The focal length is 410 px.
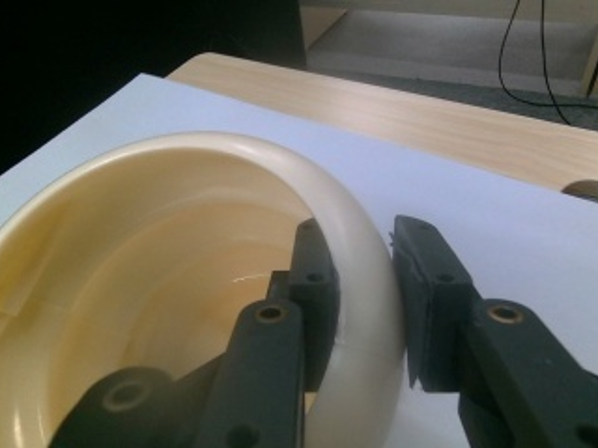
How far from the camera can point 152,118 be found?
0.480 meters

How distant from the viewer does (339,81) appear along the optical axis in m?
0.480

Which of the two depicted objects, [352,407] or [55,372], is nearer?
[352,407]

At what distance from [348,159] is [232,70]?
0.283 m

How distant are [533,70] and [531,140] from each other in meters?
1.363

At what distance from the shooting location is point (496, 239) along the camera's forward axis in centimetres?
27.2

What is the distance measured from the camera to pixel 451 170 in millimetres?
320

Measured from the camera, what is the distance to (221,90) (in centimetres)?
52.7

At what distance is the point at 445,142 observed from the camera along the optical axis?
37.4 centimetres

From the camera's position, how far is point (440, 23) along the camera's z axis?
1.777 m

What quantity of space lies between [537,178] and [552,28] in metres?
1.621

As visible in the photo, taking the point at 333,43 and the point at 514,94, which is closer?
the point at 514,94

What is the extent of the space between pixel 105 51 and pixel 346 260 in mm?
1010

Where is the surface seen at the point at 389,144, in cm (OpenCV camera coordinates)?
(8.1, -7.1, 35.7)

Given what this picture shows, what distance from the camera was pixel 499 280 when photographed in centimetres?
25.3

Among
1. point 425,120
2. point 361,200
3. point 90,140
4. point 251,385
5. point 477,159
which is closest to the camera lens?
point 251,385

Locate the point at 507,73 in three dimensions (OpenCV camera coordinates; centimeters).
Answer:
(77.9, -56.3, 146.0)

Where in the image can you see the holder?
[163,280]
